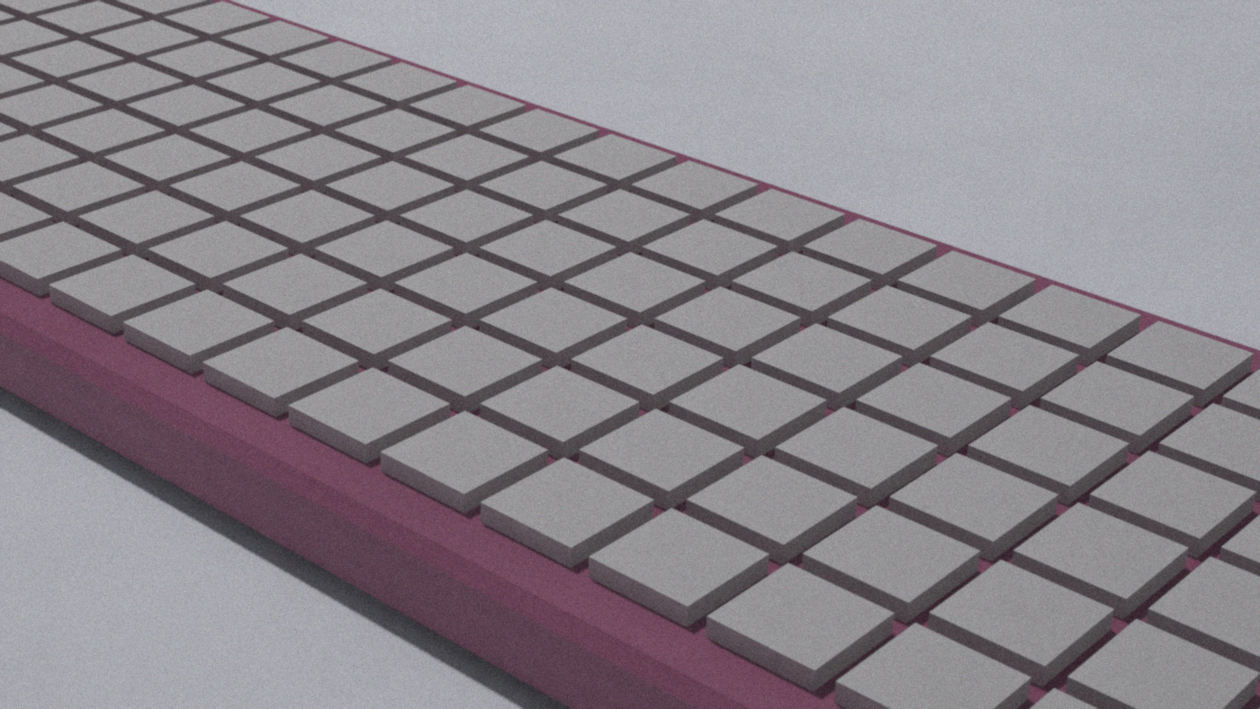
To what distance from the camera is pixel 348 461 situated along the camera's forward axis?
28.3 cm

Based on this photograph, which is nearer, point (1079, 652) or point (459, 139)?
point (1079, 652)

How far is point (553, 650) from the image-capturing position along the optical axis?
253mm

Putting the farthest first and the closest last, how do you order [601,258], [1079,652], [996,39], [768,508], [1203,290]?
[996,39], [1203,290], [601,258], [768,508], [1079,652]

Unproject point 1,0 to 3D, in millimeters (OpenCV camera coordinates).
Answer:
(-137, -77, 450)

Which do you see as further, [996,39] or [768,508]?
[996,39]

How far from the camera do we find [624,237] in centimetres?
34.5

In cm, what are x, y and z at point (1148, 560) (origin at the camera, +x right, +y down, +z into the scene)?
(6.5, 2.6, 26.0)

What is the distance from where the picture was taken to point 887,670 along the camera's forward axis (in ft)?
0.78

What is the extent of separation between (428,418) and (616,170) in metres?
0.10

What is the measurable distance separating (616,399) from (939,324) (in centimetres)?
5.6

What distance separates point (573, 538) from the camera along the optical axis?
0.26 m

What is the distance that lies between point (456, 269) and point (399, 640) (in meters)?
0.08

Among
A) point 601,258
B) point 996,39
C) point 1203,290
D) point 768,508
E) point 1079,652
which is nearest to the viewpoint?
point 1079,652

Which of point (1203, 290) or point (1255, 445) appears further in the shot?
point (1203, 290)

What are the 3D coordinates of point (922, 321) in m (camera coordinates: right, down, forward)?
(0.045, -0.005, 0.319)

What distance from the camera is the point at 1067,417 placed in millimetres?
296

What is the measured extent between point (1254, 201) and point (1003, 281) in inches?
3.99

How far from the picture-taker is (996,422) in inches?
11.67

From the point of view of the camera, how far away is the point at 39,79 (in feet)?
1.33

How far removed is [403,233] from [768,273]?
6.1 cm

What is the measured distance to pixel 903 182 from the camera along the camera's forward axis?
16.33 inches

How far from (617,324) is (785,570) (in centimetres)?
7.1
